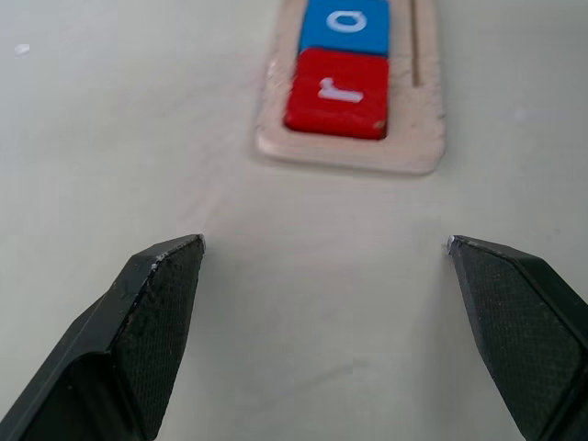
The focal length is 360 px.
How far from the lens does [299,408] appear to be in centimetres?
8.8

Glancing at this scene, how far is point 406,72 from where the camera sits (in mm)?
122

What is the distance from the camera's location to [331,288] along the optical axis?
0.101 metres

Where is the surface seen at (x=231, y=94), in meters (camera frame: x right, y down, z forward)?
(-0.021, -0.045, 0.124)

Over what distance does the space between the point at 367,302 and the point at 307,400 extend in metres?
0.030

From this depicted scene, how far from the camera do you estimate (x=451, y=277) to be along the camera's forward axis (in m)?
0.102

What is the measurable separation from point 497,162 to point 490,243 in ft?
0.114

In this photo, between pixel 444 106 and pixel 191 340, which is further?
pixel 444 106

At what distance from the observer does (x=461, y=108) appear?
0.392 feet

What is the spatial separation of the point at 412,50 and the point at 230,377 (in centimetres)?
12.1

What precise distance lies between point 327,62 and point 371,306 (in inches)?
3.10

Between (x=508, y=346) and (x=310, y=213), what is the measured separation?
5.9cm

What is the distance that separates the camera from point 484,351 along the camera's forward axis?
0.081m

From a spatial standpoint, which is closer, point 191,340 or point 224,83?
point 191,340

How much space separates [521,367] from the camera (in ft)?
0.227

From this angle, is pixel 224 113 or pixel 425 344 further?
pixel 224 113

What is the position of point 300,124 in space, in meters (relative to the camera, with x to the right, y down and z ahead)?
(0.003, -0.031, 0.110)

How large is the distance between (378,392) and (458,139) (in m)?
0.080

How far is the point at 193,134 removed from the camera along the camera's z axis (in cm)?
11.8

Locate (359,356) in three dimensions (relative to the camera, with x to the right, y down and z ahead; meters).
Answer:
(0.018, 0.034, 0.094)

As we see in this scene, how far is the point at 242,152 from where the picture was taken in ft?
0.378
